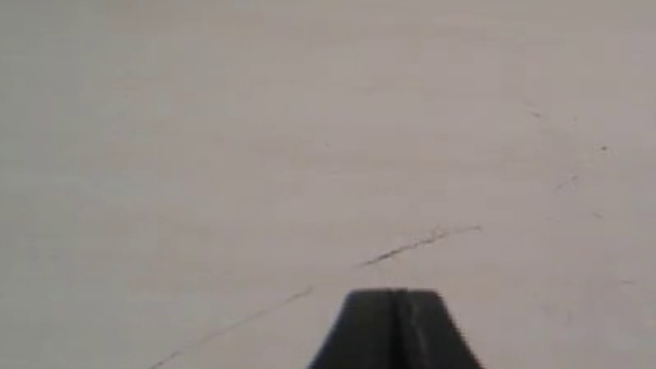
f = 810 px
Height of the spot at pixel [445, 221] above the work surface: 0.0 centimeters
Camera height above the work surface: 26.7 centimeters
